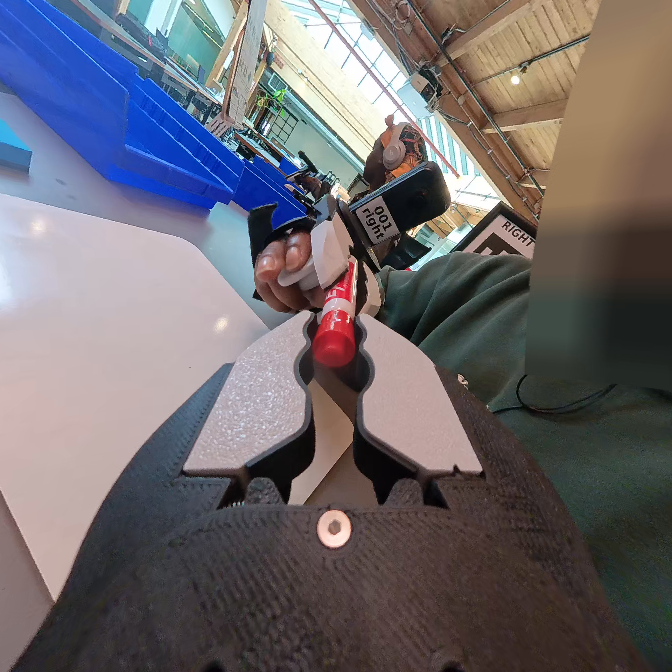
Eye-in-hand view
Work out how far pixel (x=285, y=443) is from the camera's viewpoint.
6.8 cm, roughly.
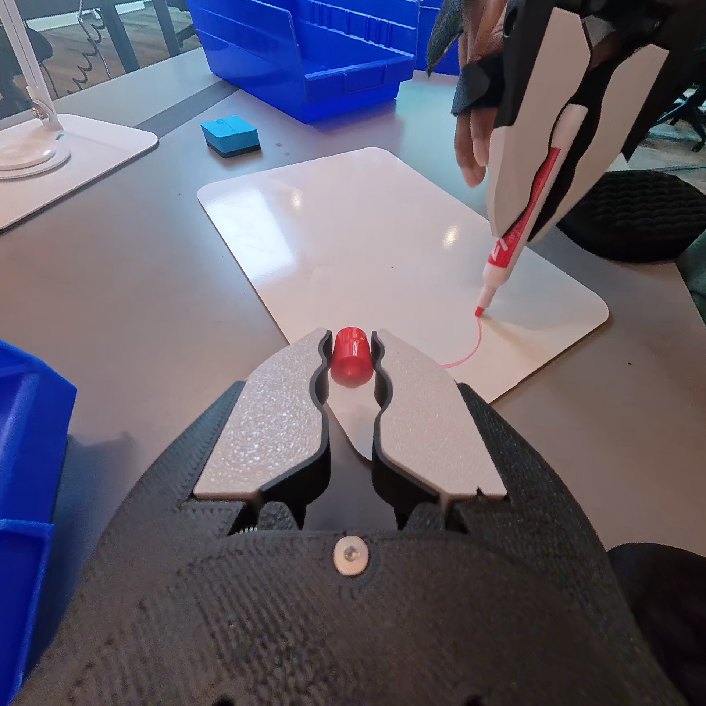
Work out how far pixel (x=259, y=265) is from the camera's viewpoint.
23.8 cm, roughly.
